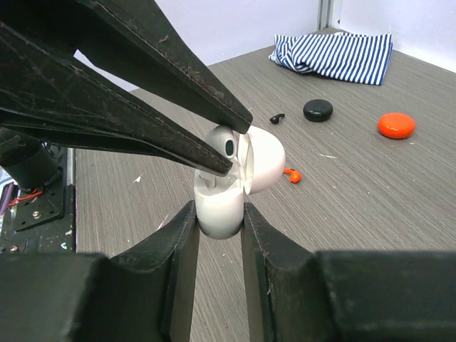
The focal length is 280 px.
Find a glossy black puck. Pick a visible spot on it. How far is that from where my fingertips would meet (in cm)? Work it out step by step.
Where the fingertips would meet: at (220, 207), depth ~ 14.9 cm
Glossy black puck: at (317, 110), depth ~ 46.6 cm
Forward = object depth - fingertip depth = 46.6 - 14.9 = 31.7 cm
Right of the fingertips ~ 15.8 cm
Down from the fingertips ~ -12.4 cm
Total distance = sqrt(forward**2 + right**2 + down**2) = sqrt(31.7**2 + 15.8**2 + (-12.4)**2) = 37.5 cm
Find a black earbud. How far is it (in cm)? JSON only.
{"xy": [274, 119], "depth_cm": 48.3}
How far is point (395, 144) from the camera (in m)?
0.409
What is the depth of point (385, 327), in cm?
2.9
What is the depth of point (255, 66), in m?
0.660
